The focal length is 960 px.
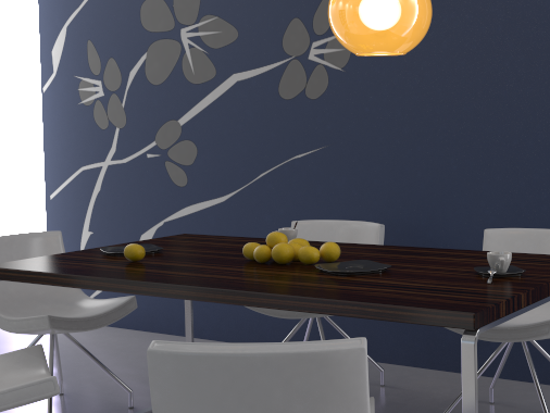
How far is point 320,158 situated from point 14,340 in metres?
2.28

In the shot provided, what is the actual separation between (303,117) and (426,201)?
2.90 feet

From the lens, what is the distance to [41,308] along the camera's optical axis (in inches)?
179

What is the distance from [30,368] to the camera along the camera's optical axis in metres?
3.40

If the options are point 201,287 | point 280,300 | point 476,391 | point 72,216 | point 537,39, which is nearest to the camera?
point 476,391

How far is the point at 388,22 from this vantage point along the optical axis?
3.11 m

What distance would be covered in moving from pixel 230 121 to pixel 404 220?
1.27m

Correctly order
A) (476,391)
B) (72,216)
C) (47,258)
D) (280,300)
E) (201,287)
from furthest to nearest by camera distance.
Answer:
1. (72,216)
2. (47,258)
3. (201,287)
4. (280,300)
5. (476,391)

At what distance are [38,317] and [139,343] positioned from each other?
1.78 metres

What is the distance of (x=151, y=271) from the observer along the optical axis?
3486 millimetres

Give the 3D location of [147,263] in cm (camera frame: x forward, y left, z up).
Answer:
(368, 47, -21)

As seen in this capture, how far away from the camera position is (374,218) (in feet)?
16.9

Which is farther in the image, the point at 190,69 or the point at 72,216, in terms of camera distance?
the point at 72,216

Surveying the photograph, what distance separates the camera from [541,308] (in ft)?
13.3

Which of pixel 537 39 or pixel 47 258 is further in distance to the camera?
pixel 537 39

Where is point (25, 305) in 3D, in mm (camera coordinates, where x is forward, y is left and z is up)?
(4512, 1124, -448)

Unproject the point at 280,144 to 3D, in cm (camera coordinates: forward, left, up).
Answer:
(547, -4, 35)

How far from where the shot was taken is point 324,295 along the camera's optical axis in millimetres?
2884

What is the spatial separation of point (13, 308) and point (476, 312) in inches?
101

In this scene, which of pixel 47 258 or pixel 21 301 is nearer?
pixel 47 258

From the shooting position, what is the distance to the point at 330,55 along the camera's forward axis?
521cm

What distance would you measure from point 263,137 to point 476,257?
2.22 metres

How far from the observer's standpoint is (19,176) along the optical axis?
6.89 metres
